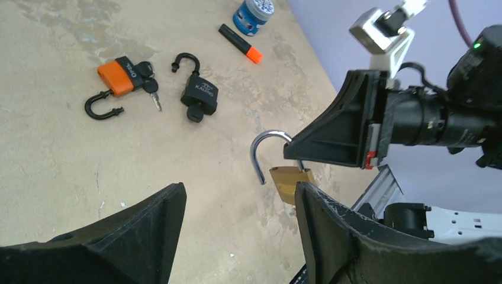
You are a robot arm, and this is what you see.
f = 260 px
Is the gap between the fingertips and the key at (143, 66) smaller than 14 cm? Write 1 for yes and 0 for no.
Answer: 0
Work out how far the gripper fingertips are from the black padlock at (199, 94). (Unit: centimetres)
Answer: 27.8 cm
